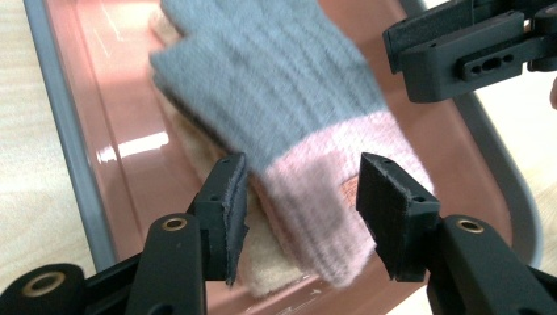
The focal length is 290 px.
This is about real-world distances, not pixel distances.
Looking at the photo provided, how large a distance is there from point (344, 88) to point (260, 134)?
0.06 metres

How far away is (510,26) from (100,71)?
0.677 feet

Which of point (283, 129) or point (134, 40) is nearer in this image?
point (283, 129)

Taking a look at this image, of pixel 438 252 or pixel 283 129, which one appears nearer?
pixel 438 252

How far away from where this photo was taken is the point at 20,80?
0.525 feet

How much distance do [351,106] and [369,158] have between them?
50mm

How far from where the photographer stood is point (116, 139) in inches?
6.59

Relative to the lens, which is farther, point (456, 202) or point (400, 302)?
point (400, 302)

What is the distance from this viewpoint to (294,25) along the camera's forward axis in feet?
0.49

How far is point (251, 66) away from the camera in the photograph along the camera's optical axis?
0.388 feet

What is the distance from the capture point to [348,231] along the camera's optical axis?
4.09 inches

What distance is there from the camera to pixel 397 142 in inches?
5.45

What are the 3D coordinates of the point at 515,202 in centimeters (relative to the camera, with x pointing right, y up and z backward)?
(12.7, -2.4, -15.2)

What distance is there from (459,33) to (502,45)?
0.02 meters

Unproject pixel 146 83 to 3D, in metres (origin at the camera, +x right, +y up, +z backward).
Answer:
(-0.086, 0.048, -0.185)

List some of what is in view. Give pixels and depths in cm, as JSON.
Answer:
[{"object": "grey-and-pink knitted glove", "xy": [289, 112], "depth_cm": 11.3}, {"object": "beige glove", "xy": [197, 154], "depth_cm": 18.4}, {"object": "pink plastic tray", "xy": [132, 118], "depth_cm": 17.5}]

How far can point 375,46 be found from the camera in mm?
202

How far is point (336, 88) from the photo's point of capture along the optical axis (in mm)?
135
